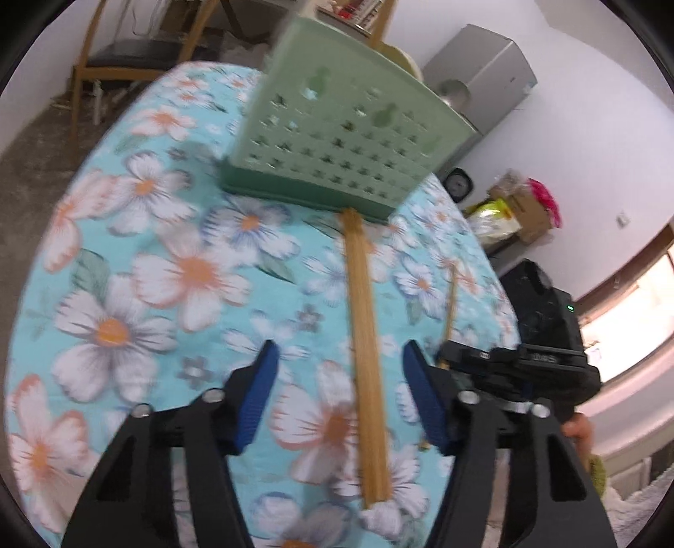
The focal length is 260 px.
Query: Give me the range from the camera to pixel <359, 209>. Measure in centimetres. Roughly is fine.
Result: Pixel <359, 209> sits about 24 centimetres away.
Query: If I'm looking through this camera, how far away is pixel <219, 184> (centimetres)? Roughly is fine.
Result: Depth: 17 centimetres.
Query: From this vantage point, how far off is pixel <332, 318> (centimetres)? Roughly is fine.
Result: The camera is 17 centimetres from pixel <332, 318>.
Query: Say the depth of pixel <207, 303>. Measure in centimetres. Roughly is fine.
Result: Roughly 12 centimetres.
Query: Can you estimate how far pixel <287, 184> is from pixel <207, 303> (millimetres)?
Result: 119 millimetres
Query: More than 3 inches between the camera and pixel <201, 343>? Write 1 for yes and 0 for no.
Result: 1
